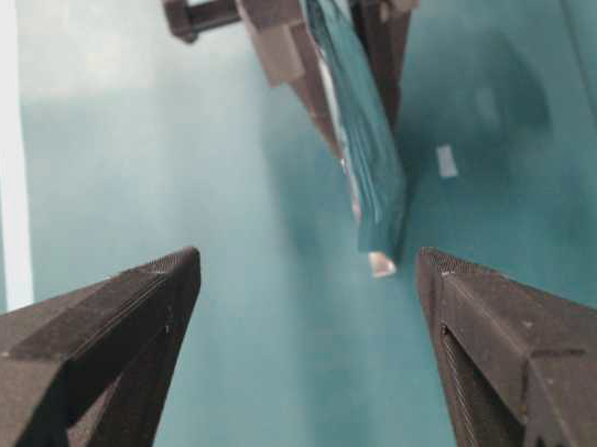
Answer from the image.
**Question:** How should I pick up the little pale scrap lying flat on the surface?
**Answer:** Pinch it gently by an edge

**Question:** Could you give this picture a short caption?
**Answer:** Gripper view over a teal surface

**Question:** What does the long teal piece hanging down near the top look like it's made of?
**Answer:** Fabric or flexible tape

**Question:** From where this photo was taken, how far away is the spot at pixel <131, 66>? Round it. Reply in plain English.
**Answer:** Around 17 inches.

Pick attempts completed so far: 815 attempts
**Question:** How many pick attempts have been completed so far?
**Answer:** So far, 815 attempts have been completed.

